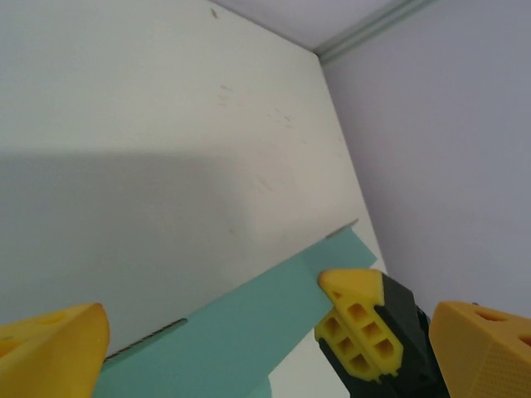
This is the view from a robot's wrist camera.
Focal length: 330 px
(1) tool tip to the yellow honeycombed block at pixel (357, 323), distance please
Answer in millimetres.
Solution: 84 mm
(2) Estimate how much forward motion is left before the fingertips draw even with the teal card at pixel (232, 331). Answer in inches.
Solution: 1.0 in
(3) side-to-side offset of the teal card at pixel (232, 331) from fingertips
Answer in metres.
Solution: left 0.015 m
